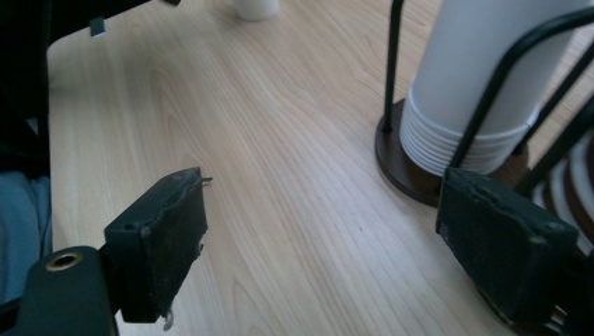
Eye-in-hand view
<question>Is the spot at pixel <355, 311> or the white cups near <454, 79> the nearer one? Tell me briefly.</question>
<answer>The white cups near <454, 79> is closer to the camera.</answer>
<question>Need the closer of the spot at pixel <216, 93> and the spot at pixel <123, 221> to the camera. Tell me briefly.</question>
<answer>The spot at pixel <123, 221> is closer to the camera.</answer>
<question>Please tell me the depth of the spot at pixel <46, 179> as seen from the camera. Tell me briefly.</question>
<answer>Close to 12.1 inches.</answer>
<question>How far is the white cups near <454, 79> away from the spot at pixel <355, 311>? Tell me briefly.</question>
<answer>roughly 5.8 inches</answer>
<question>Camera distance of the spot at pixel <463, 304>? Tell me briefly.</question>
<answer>It's about 7.1 inches away.</answer>
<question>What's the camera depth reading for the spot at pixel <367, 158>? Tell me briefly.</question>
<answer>9.7 inches, roughly.</answer>
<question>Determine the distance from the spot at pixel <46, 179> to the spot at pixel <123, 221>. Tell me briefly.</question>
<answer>It's about 12.8 inches.</answer>
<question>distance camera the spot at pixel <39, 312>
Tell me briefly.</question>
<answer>Close to 1.9 inches.</answer>
